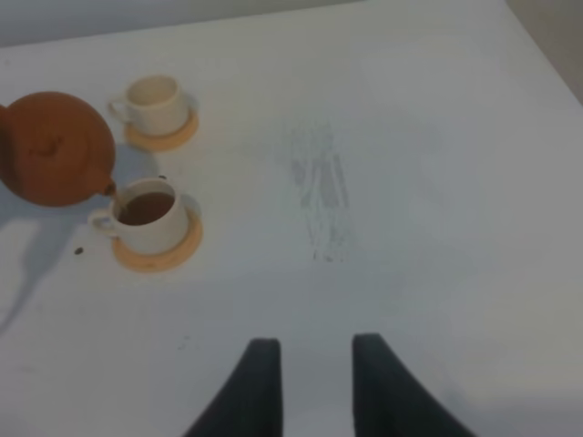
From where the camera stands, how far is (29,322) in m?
0.400

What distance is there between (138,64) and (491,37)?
0.384 meters

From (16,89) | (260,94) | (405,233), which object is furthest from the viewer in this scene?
(16,89)

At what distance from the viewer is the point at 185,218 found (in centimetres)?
43.2

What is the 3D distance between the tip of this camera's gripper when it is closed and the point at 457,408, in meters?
0.249

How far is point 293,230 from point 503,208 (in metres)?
0.165

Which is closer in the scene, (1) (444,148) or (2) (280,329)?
(2) (280,329)

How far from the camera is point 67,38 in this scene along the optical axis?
71.3 centimetres

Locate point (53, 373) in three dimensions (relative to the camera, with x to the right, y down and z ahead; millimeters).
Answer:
(-157, 101, 369)

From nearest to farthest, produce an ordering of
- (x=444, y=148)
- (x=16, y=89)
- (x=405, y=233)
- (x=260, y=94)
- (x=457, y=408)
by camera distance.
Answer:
(x=457, y=408) < (x=405, y=233) < (x=444, y=148) < (x=260, y=94) < (x=16, y=89)

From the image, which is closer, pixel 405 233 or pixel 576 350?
pixel 576 350

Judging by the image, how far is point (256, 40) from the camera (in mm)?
628

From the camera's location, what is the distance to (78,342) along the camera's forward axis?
1.267ft

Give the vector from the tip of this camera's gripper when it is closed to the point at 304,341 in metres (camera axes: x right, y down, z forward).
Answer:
(0.006, 0.050, 0.251)

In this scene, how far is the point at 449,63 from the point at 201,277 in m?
0.344

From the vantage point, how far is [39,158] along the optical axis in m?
0.346

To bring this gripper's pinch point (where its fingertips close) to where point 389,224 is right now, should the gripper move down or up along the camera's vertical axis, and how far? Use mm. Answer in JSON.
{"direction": "up", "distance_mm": 29}

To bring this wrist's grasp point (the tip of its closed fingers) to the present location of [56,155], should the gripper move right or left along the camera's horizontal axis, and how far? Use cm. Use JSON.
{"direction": "left", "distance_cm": 15.1}

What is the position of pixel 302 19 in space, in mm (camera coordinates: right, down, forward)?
(16, -239, 650)

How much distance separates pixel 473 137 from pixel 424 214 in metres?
0.105

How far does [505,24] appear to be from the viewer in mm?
607

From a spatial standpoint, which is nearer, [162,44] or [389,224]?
[389,224]

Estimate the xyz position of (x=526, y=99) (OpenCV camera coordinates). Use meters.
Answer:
(0.222, -0.115, 0.519)

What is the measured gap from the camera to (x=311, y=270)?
0.409 meters

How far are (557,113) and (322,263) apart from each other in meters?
0.269

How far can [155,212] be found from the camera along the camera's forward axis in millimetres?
425

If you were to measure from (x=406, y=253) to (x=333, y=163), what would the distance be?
0.376ft
